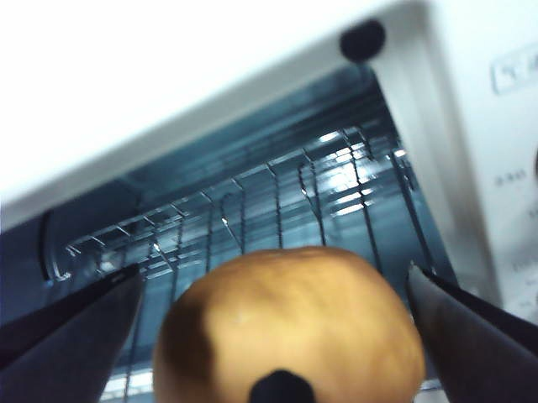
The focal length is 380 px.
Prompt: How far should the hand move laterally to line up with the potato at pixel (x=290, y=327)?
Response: right: 4 mm

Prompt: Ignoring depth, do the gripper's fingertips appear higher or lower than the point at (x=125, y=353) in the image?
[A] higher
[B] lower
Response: A

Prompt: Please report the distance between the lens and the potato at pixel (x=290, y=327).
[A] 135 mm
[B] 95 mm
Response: B

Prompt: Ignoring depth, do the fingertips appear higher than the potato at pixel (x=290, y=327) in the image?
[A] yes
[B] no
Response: A

